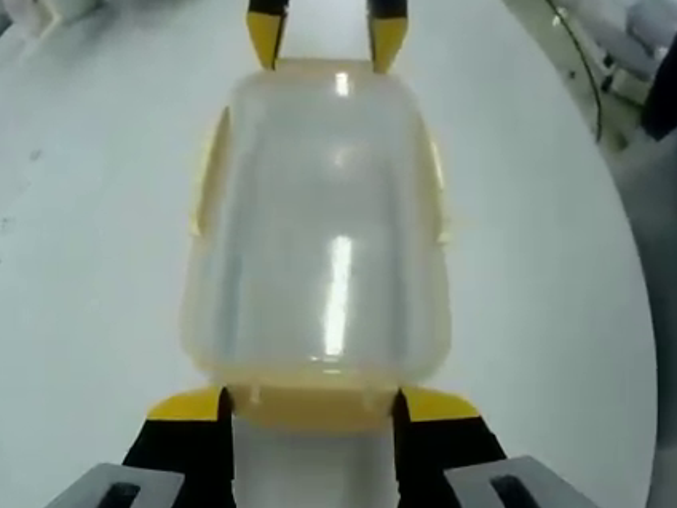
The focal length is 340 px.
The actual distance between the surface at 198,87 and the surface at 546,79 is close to 39.7 centimeters.
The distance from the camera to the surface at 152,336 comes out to 18.4 centimeters.
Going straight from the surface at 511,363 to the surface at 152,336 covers 22.8 centimeters.
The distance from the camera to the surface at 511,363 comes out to 19.1 centimeters.
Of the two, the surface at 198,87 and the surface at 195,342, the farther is the surface at 198,87.
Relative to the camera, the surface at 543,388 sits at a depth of 18.5 centimeters.
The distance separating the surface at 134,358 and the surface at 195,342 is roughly 4.4 centimeters.
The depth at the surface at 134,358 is 17.7 centimeters.
